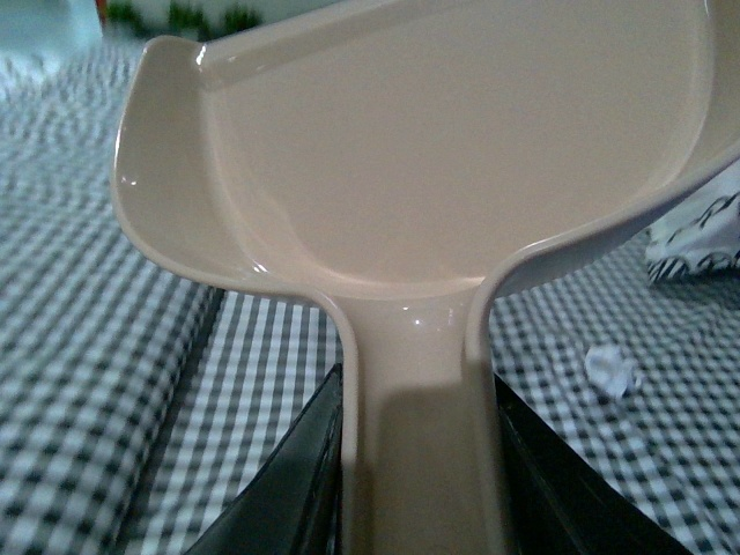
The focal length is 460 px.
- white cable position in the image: White cable not found.
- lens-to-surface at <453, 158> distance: 0.167 m.
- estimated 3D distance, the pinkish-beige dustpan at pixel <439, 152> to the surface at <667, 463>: 0.432 m.
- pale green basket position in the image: No pale green basket in this image.
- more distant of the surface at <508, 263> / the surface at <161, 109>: The surface at <161, 109>.
